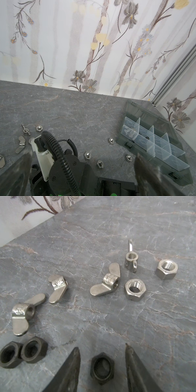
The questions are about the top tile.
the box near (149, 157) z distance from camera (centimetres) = 47.8
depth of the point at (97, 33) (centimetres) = 57.7
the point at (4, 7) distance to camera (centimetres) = 39.4
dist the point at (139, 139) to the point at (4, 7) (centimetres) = 78.8
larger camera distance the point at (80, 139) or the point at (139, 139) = point at (139, 139)
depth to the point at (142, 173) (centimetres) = 8.7
